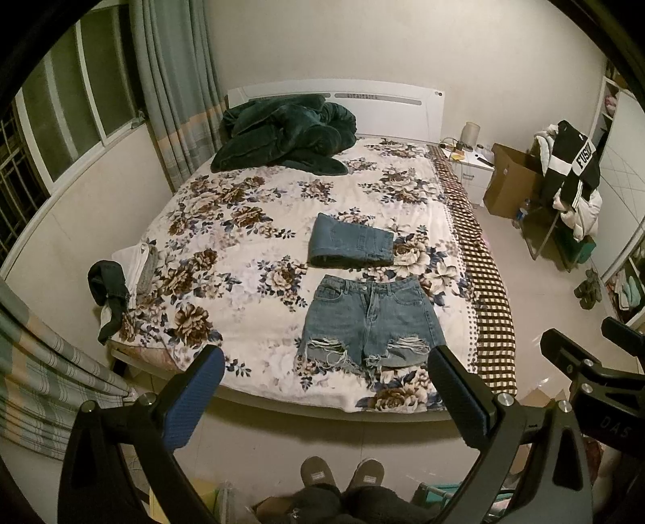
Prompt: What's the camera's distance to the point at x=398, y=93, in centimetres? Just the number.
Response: 149.1

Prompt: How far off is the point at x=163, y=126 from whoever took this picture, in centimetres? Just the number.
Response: 118.0

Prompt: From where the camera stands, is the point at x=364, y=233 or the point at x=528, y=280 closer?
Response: point at x=364, y=233

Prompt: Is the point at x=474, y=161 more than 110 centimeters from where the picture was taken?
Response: yes

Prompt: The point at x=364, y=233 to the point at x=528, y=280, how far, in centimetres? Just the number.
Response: 149.0

